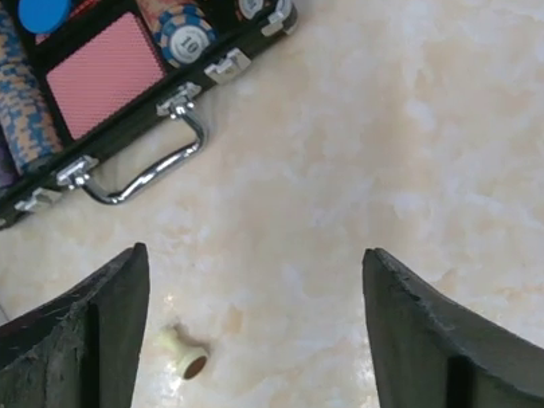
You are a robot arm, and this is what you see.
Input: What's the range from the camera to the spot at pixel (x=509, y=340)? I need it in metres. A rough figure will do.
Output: I'd estimate 0.09 metres.
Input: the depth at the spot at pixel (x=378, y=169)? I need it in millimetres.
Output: 382 millimetres from the camera.
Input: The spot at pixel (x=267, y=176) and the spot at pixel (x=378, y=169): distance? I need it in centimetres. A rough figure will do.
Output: Best guess: 8 centimetres.
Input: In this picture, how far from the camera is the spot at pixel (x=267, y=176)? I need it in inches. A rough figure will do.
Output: I'd say 16 inches.
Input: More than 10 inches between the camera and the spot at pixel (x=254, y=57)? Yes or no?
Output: yes
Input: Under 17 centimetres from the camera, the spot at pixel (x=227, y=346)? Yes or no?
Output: no
